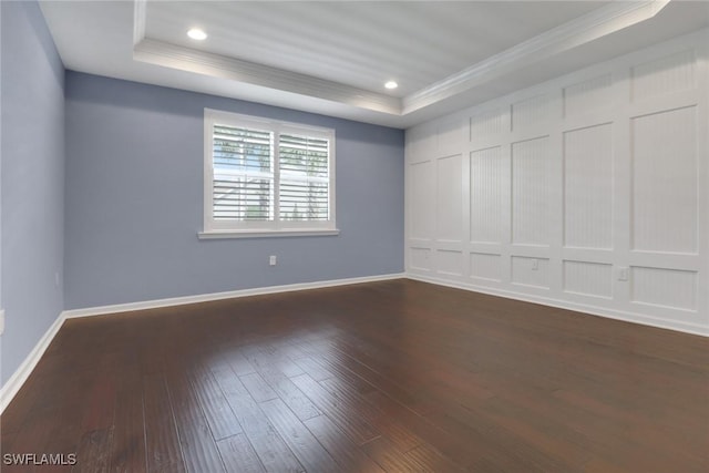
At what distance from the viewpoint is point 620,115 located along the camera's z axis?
129 inches

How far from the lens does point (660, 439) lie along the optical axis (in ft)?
4.77

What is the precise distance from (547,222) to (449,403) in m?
2.91

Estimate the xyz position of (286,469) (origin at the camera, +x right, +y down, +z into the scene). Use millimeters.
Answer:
(-253, 864, 1278)

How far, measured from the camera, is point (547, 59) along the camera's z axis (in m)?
3.33

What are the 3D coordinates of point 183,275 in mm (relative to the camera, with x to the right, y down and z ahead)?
(-1977, 448, 3977)

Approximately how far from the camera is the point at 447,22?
9.95ft

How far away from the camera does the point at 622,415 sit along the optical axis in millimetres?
1627

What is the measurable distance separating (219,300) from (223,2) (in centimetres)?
300

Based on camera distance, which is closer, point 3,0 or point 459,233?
point 3,0

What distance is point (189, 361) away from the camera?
2.29 m

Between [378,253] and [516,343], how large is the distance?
3.12m

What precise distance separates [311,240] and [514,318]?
9.05 feet

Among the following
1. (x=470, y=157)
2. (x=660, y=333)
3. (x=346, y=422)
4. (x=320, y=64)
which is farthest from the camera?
(x=470, y=157)

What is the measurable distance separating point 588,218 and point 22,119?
183 inches

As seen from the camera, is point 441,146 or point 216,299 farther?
point 441,146

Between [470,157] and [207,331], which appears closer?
[207,331]

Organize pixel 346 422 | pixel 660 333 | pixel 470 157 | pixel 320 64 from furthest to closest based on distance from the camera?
pixel 470 157 > pixel 320 64 > pixel 660 333 > pixel 346 422

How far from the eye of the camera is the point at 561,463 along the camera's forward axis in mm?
1303

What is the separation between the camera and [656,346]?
256 centimetres

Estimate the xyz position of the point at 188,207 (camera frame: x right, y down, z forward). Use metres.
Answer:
(-1.93, -0.33, 4.00)

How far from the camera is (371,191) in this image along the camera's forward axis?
216 inches

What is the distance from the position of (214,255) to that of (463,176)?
3.47 metres
